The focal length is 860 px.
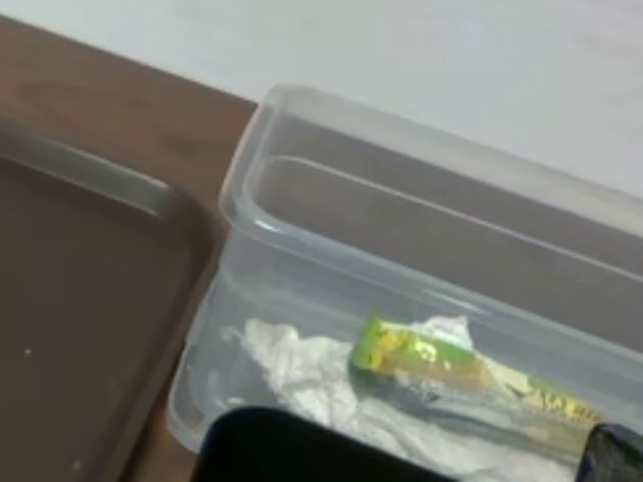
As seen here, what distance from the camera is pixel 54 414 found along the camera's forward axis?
314 mm

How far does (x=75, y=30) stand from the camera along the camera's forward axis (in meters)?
0.615

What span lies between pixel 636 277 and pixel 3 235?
0.295 meters

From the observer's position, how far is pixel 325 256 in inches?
11.52

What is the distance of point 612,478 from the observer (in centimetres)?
9.8

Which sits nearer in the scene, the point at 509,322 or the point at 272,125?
the point at 272,125

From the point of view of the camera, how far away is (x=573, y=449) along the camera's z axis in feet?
1.210

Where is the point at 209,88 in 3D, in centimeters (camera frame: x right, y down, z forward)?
(-8.3, -11.2, 61.9)

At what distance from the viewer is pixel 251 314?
36.0 centimetres

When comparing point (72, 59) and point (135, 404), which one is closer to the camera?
point (135, 404)

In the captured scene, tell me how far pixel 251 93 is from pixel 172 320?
0.278 m

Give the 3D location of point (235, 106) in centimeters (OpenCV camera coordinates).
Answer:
(-6.2, -9.6, 60.8)

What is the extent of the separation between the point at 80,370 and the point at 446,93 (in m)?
0.358

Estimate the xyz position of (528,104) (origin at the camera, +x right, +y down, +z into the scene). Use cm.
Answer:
(13.3, -9.2, 60.5)

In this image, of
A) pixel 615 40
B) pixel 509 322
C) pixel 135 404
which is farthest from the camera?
pixel 615 40

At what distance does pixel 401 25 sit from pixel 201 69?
0.472 ft

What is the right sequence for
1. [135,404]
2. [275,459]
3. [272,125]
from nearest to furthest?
1. [275,459]
2. [135,404]
3. [272,125]

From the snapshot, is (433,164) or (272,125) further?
(433,164)

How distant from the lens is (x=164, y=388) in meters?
0.346

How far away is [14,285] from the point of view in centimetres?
36.5

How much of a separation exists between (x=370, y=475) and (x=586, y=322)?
0.591ft

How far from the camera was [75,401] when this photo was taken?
323 millimetres

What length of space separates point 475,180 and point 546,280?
0.062 meters
